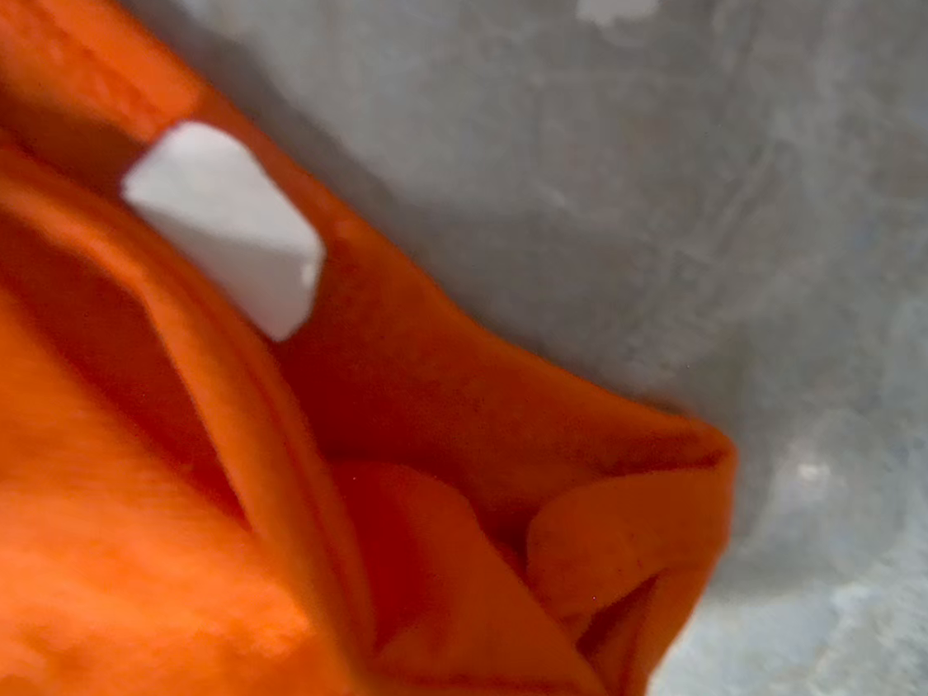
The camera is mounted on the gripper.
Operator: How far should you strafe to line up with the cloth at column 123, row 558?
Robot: left 5.9 cm
